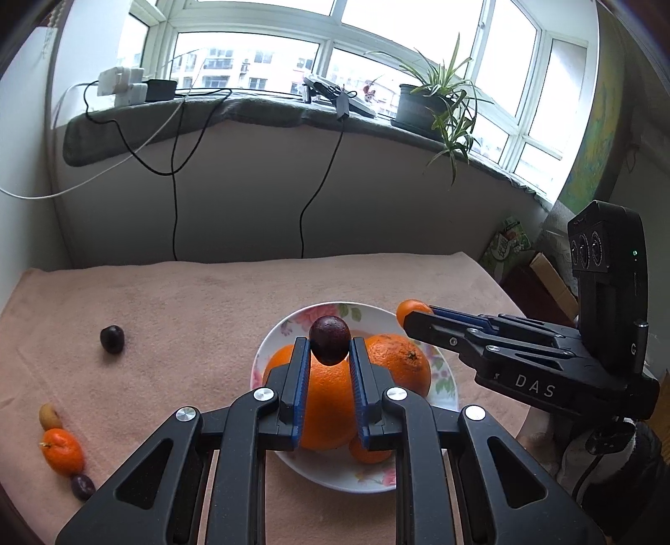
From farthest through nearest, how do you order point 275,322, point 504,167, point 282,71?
point 504,167, point 282,71, point 275,322

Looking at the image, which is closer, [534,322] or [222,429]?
[222,429]

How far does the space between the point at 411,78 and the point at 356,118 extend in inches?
41.62

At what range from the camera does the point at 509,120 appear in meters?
1.277

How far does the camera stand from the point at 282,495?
13.2 centimetres

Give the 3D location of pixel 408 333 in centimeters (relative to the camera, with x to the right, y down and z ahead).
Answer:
(5.2, 3.6, 16.3)

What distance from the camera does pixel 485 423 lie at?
5.9cm

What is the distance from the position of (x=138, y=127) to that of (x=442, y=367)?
50.0 cm

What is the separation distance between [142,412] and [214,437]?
156 millimetres

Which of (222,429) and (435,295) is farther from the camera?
(435,295)

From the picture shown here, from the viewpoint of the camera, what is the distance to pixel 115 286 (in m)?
0.228

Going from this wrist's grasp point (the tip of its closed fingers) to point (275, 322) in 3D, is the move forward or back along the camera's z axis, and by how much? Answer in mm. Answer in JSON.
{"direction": "forward", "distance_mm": 127}

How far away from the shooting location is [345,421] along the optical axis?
0.136 m

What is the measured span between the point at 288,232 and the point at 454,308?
31.2cm

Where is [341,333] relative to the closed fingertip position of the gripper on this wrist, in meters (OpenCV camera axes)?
(0.005, -0.009, -0.009)

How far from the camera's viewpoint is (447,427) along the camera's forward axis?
0.065m

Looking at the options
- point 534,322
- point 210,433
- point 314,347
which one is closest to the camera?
point 210,433

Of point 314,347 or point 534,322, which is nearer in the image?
point 314,347

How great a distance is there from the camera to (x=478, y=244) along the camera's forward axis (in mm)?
751

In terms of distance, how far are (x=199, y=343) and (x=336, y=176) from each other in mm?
351

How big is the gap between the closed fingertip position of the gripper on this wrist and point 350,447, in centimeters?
8.8

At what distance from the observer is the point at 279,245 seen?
0.476m

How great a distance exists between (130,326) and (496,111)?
80.85 inches

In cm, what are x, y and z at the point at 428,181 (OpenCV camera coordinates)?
(21.7, -21.7, 51.5)

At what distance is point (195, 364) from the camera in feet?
0.649

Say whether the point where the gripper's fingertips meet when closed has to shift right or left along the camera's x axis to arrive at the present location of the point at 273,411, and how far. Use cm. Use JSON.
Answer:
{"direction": "left", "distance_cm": 1.8}

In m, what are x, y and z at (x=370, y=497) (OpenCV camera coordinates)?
(0.030, 0.164, 0.140)
